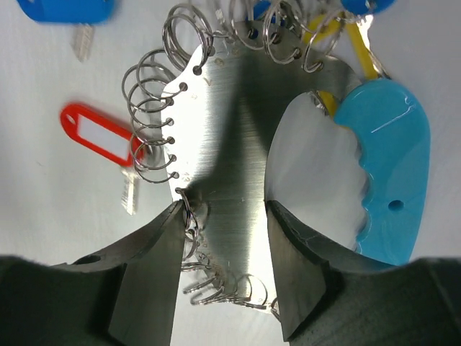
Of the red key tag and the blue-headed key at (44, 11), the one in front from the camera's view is the blue-headed key.
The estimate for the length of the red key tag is 1.6 inches.
